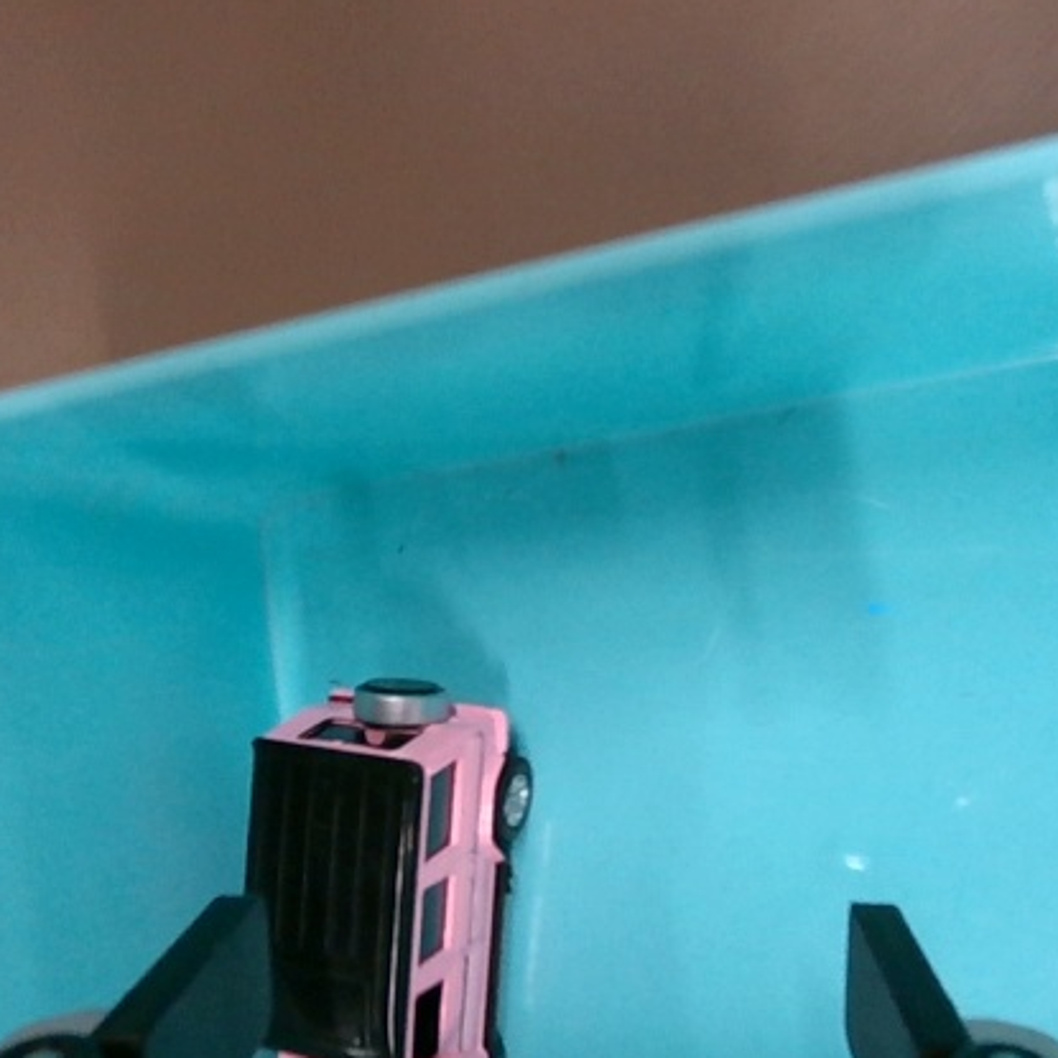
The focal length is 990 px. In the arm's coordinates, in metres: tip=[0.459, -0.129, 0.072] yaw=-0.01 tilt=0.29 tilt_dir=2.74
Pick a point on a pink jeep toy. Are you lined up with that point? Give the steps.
Pink jeep toy: pixel (391, 934)
Where the gripper would land: (664, 813)
Gap right in the image ≈ -0.045 m
Gap up in the image ≈ -0.014 m
Image right, in the arm's axes = (cos(yaw), sin(yaw)) = (cos(-0.01), sin(-0.01)) = (1.000, -0.010)
Image up, in the arm's axes = (-sin(yaw), cos(yaw)) = (0.010, 1.000)
Move = gap right × image right + gap up × image up = -0.045 × (1.000, -0.010) + (-0.014) × (0.010, 1.000) = (-0.045, -0.014) m
Target = tip + move = (0.459, -0.129) + (-0.045, -0.014) = (0.414, -0.143) m
Length of the move = √((-0.045)² + (-0.014)²) = 0.047 m
Lined up (within 0.02 m)? 0.047 ≥ 0.02, so no
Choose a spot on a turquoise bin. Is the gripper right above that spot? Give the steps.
Turquoise bin: pixel (90, 409)
Where the gripper would land: (664, 813)
Gap right in the image ≈ -0.096 m
Gap up in the image ≈ 0.091 m
Image right, in the arm's axes = (cos(yaw), sin(yaw)) = (cos(-0.01), sin(-0.01)) = (1.000, -0.010)
Image up, in the arm's axes = (-sin(yaw), cos(yaw)) = (0.010, 1.000)
Move = gap right × image right + gap up × image up = -0.096 × (1.000, -0.010) + 0.091 × (0.010, 1.000) = (-0.095, 0.092) m
Target = tip + move = (0.459, -0.129) + (-0.095, 0.092) = (0.364, -0.037) m
Length of the move = √((-0.095)² + 0.092²) = 0.132 m
Lined up (within 0.02 m)? 0.132 ≥ 0.02, so no
